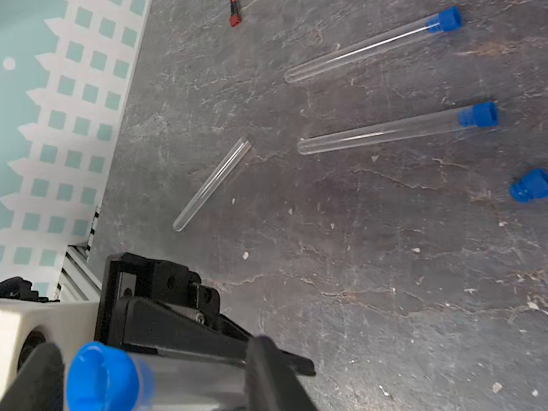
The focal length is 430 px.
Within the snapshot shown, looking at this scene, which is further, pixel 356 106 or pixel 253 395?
pixel 356 106

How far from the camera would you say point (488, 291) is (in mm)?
352

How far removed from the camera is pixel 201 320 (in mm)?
234

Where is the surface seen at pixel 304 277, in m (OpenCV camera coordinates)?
(0.023, 0.061, 0.441)

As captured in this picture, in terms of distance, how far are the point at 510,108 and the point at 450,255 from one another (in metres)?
0.105

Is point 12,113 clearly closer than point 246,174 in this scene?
No

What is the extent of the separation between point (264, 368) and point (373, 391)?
0.327m

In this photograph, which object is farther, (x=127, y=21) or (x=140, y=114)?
(x=127, y=21)

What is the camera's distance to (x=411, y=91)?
39.5 cm

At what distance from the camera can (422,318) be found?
1.232 feet

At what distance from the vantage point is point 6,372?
0.454ft

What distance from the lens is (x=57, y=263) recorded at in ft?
2.500

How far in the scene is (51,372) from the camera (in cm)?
8.0

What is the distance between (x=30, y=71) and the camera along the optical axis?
629 millimetres

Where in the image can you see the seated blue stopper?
[102, 383]

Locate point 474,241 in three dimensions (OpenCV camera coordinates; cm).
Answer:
(13.2, 1.9, 35.9)

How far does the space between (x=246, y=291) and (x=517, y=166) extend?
25.8 cm

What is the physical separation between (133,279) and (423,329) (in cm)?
23.5
